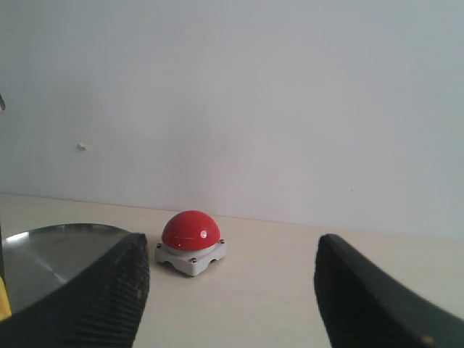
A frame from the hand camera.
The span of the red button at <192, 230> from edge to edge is 8.5 centimetres.
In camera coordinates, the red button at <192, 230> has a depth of 52.7 centimetres.
